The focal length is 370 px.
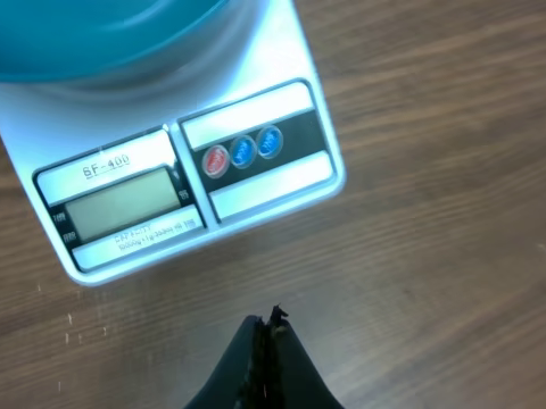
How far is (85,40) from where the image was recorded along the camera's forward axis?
15.6 centimetres

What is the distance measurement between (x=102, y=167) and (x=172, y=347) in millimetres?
106

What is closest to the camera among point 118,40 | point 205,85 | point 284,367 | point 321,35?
point 284,367

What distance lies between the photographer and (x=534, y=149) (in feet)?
0.749

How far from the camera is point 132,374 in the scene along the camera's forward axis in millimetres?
205

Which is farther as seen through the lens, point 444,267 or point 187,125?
point 444,267

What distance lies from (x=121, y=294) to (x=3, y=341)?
66mm

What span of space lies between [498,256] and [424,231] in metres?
0.053

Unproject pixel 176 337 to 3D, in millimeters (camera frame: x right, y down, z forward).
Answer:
(-54, 75, 207)

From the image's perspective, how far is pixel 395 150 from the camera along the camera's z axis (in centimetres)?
21.7

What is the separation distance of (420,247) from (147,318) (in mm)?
164

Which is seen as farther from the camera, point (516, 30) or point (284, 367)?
point (516, 30)

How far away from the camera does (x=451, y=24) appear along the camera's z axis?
0.709 feet

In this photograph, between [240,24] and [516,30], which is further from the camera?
[516,30]

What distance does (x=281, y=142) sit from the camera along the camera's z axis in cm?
18.9

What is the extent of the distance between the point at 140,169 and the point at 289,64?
0.090 meters

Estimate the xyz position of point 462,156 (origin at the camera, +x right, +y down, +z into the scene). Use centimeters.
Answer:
(11.4, -2.9, 22.2)

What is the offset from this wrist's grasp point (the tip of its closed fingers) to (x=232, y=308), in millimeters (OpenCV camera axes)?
(-22, 25, 115)

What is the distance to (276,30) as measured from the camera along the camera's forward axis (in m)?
0.181

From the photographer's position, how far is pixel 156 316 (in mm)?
205

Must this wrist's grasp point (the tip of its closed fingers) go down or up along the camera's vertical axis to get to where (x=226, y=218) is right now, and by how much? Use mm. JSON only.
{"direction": "up", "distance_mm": 27}

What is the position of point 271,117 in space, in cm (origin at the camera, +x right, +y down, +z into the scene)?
(-0.1, -4.4, 18.6)

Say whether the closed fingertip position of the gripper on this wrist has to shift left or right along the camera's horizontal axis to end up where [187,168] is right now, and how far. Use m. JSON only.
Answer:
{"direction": "left", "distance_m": 0.041}

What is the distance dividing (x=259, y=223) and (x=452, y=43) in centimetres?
15.5

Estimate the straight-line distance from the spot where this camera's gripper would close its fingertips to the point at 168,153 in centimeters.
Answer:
11.5

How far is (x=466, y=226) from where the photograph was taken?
226mm

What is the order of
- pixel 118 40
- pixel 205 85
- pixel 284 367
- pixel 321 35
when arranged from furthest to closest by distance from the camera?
pixel 321 35
pixel 205 85
pixel 118 40
pixel 284 367
